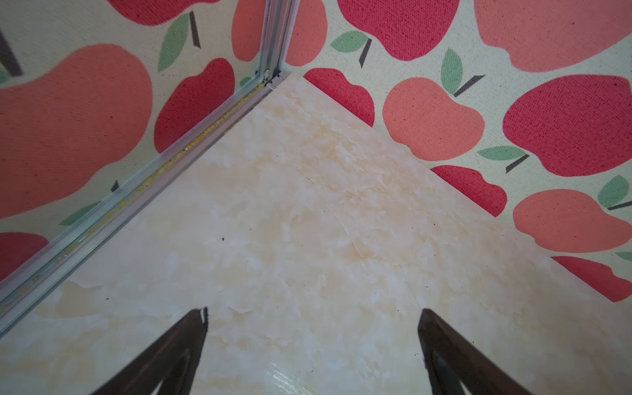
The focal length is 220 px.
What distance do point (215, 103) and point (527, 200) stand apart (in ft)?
2.086

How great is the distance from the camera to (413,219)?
15.70 inches

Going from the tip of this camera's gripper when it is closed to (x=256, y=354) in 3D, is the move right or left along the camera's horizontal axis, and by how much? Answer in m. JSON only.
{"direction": "left", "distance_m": 0.059}

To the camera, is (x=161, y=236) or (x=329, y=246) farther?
(x=329, y=246)

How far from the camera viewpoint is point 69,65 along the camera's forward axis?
0.180 metres

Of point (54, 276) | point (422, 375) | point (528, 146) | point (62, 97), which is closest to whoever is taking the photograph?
point (62, 97)

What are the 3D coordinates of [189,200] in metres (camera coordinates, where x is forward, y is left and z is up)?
(0.281, 0.155, -0.008)

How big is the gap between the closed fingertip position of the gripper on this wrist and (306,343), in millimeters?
195

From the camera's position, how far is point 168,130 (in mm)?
329

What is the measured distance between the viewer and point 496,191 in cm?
46.2

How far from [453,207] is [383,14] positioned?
1.166ft

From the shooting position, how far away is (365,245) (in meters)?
0.341

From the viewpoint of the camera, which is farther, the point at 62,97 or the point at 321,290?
the point at 321,290

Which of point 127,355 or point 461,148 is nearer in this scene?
point 127,355

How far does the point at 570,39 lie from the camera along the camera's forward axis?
0.285 metres

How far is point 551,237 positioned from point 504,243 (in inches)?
4.82

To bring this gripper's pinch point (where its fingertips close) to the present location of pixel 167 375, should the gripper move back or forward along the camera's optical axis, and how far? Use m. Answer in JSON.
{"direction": "back", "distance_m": 0.023}

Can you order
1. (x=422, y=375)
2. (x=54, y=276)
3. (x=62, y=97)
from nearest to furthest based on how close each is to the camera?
(x=62, y=97), (x=54, y=276), (x=422, y=375)

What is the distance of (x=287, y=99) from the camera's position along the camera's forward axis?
1.379 ft

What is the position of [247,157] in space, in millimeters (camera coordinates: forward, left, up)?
(337, 98, 52)

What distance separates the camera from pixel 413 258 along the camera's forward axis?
36.0cm

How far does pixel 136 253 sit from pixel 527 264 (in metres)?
0.671

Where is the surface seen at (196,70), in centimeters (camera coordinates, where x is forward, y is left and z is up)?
(31.4, 16.4, 16.3)

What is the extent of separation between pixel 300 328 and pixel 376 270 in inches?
5.32

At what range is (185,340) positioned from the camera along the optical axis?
0.081 metres

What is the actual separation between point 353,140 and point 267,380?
0.369 metres

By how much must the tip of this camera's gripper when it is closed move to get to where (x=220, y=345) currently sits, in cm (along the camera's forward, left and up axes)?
(13.3, 9.5, -9.6)
